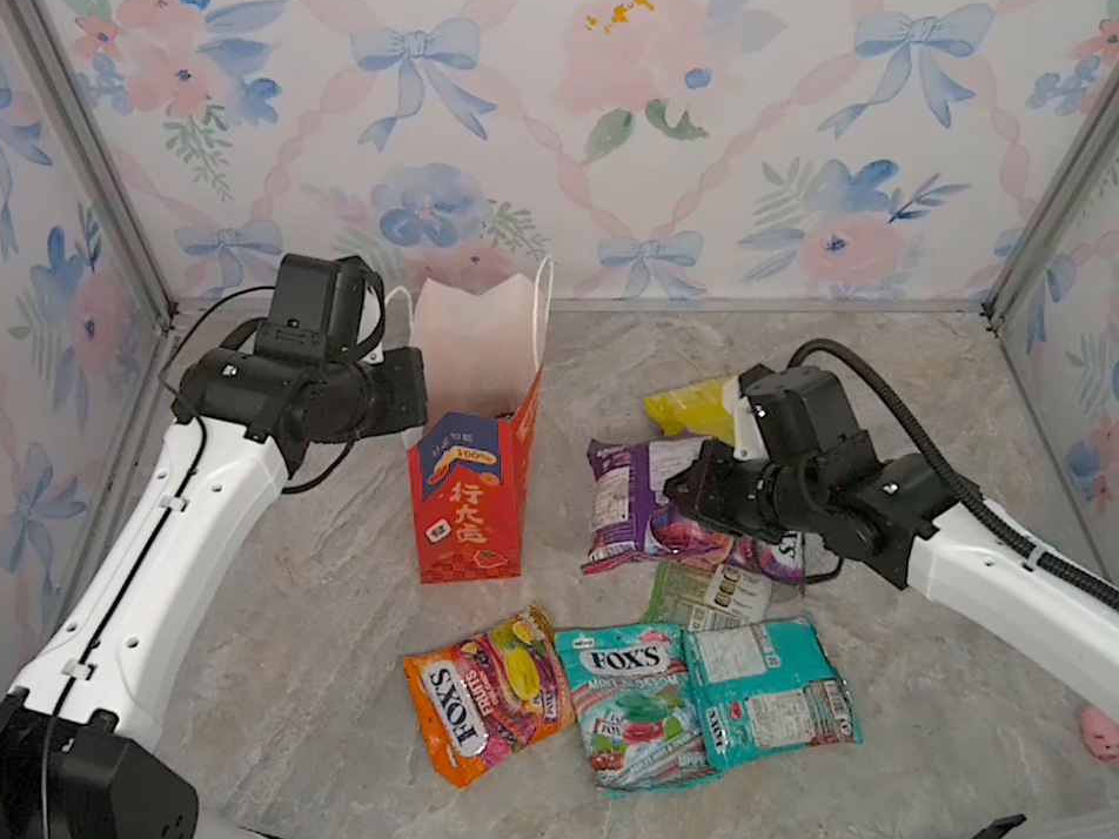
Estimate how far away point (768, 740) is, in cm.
83.6
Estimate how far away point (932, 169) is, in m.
1.10
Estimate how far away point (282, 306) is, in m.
0.59
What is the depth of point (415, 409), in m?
0.70
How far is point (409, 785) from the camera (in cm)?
83.4
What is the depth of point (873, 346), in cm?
119.7
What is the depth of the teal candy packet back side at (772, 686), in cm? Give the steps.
Edge pixels: (762, 621), (781, 752)
Real size: about 12.6 cm
Size in pixels = sqrt((781 - 762)^2 + (752 - 621)^2) = 132 px
Focal length: about 880 px
Depth = focal length * real size / size in pixels = 880 * 12.6 / 132 = 84.0 cm
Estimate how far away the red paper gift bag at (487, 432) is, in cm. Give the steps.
Edge pixels: (471, 282), (503, 582)
Real size: about 32.9 cm
Size in pixels = sqrt((503 - 471)^2 + (582 - 282)^2) = 302 px
Depth = focal length * real size / size in pixels = 880 * 32.9 / 302 = 95.9 cm
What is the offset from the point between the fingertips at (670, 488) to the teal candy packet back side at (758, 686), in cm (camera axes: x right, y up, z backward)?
9.2, -19.9, -3.5
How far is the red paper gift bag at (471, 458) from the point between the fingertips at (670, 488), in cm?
18.9
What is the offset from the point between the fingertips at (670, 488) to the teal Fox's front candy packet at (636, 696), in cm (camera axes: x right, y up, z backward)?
-2.9, -20.6, -2.9
